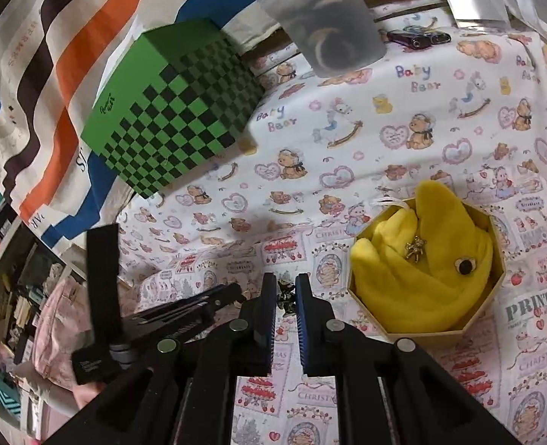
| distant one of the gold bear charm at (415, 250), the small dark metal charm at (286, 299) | The gold bear charm. |
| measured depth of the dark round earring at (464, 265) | 12.9 cm. |
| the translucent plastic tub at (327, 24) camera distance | 13.6 cm. |
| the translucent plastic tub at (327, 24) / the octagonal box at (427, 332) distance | 24.1 cm. |
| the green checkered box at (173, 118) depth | 17.9 cm. |
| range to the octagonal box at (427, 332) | 11.1 cm. |
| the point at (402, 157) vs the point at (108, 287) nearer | The point at (108, 287). |
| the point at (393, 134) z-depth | 17.9 cm. |
